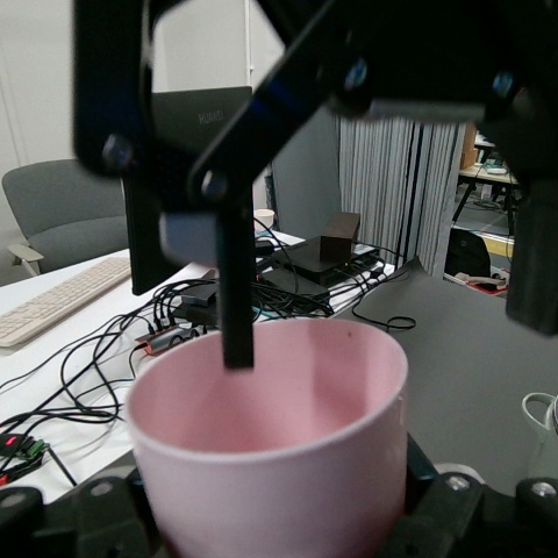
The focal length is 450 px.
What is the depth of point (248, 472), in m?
0.082
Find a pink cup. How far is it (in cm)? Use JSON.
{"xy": [276, 459], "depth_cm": 8.2}
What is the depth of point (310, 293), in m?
1.045
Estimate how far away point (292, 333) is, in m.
0.138
